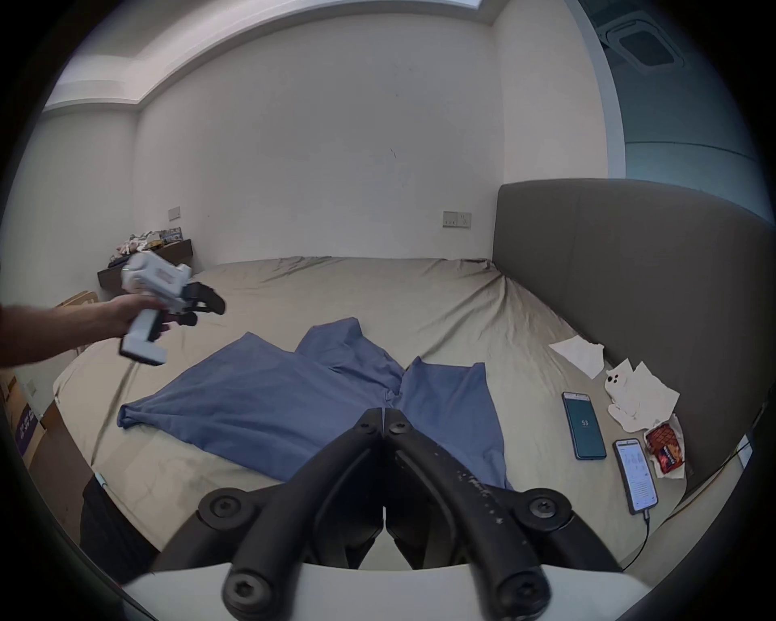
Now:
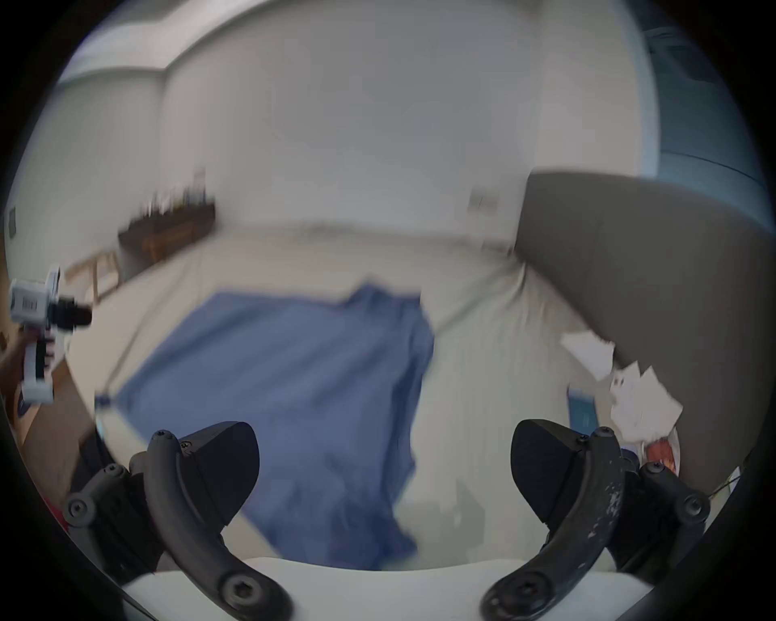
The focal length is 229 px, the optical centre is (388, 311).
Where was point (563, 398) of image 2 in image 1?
[559, 403]
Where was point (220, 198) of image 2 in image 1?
[197, 236]
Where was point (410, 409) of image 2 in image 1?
hidden
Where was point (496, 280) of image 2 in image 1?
[479, 297]
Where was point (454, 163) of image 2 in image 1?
[425, 185]
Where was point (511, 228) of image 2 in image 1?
[486, 243]
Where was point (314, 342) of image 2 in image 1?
[305, 382]
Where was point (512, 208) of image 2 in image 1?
[485, 222]
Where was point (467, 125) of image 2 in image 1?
[434, 146]
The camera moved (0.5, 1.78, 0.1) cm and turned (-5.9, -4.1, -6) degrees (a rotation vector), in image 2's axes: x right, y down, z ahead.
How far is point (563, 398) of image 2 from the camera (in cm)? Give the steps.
Match in image 1: (559, 403)
Lens distortion: too large to triangulate
Depth ≈ 35.0 cm
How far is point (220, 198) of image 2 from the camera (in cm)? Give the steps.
Match in image 1: (197, 236)
Lens distortion: too large to triangulate
Depth ≈ 136.1 cm
